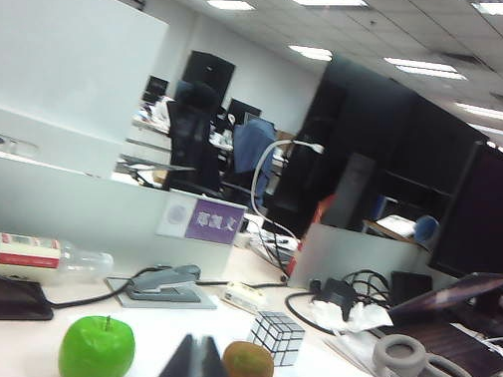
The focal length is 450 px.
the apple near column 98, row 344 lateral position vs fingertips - left by 14 cm
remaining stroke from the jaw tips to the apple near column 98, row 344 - 25 cm
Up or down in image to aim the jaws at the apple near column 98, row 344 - down
